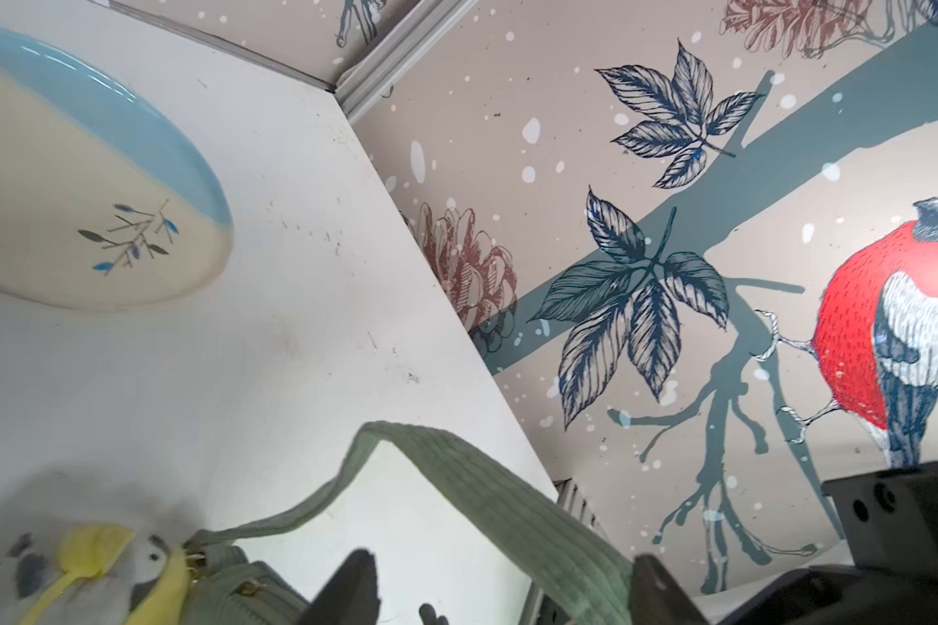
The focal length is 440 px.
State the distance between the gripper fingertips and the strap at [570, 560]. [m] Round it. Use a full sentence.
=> The distance separating the strap at [570, 560] from the fingertips is 0.03 meters.
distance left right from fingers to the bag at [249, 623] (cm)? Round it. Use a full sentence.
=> The lateral move that lines the hand up with the bag at [249, 623] is 12 centimeters to the left.
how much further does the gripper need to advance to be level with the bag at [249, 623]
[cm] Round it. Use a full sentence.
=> The remaining forward travel before the fingers are even with the bag at [249, 623] is 6 centimeters.
